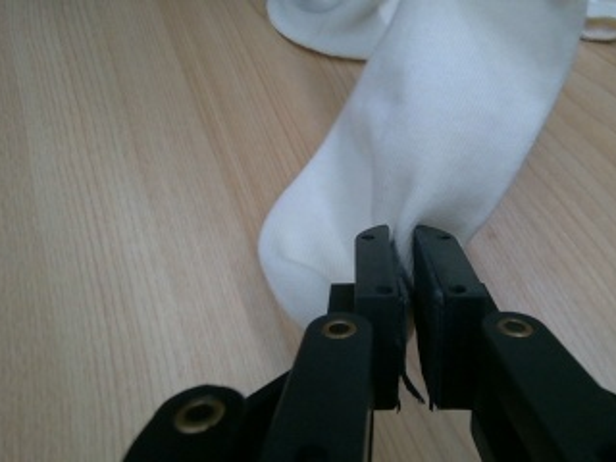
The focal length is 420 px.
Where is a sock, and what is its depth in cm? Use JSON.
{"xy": [412, 166], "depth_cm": 9.7}
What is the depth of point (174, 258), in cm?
13.6
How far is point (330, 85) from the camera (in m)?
0.171
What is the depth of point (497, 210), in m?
0.149
